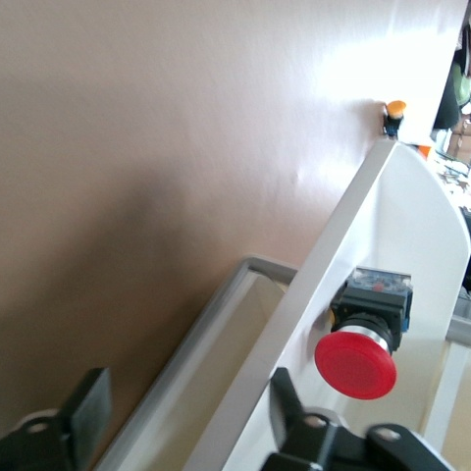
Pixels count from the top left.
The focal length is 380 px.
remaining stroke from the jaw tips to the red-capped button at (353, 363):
2.1 centimetres
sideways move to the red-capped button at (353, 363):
right by 7.9 centimetres
